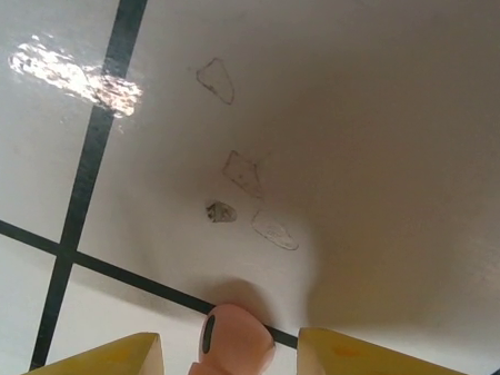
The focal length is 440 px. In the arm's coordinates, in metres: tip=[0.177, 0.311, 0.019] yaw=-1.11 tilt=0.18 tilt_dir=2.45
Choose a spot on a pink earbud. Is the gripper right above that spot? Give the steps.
Pink earbud: pixel (237, 348)
Going straight down, the gripper lands at: (228, 353)
Offset right in the image ≈ 0.003 m
Offset up in the image ≈ 0.003 m
Image right, in the arm's axes = (cos(yaw), sin(yaw)) = (cos(-1.11), sin(-1.11)) = (0.445, -0.896)
Image up, in the arm's axes = (-sin(yaw), cos(yaw)) = (0.896, 0.445)
Move = offset right × image right + offset up × image up = 0.003 × (0.445, -0.896) + 0.003 × (0.896, 0.445) = (0.004, -0.001) m
Target = tip + move = (0.177, 0.311) + (0.004, -0.001) = (0.181, 0.310) m
Length of the move = √(0.004² + (-0.001)²) = 0.004 m
Lined up (within 0.02 m)? 0.004 < 0.02, so yes
